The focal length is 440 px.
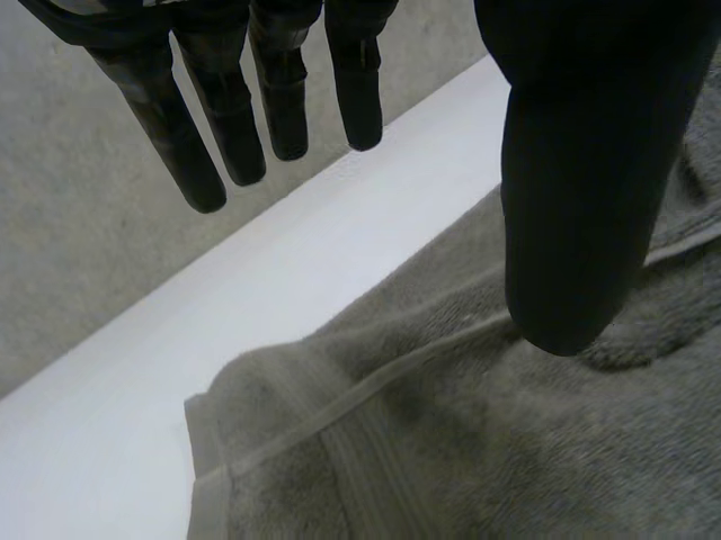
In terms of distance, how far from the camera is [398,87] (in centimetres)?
80.0

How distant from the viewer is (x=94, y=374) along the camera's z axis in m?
0.502

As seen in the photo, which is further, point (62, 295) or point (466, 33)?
point (466, 33)

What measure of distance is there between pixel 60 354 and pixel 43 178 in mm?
239

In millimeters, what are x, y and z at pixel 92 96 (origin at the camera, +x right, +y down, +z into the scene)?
(-349, -231, 569)

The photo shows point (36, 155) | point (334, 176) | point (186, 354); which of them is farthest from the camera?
point (334, 176)

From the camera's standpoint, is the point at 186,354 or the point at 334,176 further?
the point at 334,176

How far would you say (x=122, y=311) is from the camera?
2.080 ft

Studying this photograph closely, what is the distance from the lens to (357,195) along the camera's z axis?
566 millimetres

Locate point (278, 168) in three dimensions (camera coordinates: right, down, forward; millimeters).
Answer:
(-134, -171, 715)

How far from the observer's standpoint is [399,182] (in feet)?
1.742

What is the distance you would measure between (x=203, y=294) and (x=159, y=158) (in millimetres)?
226

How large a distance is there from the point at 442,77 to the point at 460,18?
0.383 feet

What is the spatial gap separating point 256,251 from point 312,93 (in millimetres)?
308

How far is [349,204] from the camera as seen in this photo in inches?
21.74

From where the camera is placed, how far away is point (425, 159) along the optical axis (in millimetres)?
559

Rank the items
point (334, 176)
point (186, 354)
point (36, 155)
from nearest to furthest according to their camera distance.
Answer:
1. point (186, 354)
2. point (36, 155)
3. point (334, 176)

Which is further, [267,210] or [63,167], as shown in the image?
[267,210]

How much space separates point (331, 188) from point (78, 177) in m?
0.336

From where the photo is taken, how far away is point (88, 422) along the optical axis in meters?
0.411

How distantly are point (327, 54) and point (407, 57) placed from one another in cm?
16.3

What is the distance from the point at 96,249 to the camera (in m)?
0.604

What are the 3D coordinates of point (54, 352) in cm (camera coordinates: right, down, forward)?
(-42.1, 10.9, 60.1)
